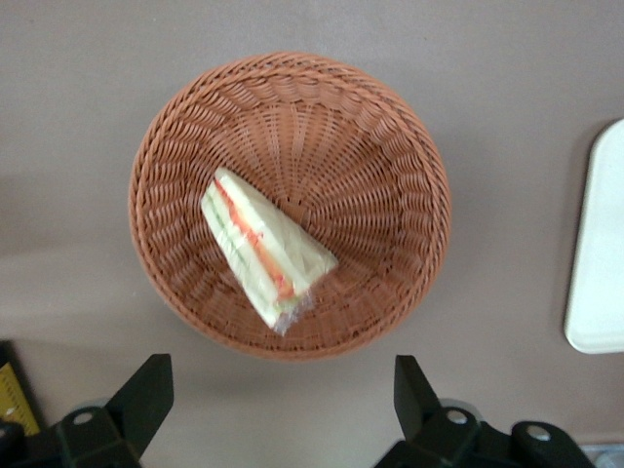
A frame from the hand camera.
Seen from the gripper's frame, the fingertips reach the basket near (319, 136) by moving 1.8 cm right, 11.5 cm up and 21.0 cm forward.
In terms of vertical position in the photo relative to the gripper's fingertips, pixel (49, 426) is further down.
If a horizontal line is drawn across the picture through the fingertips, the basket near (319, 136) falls above it.
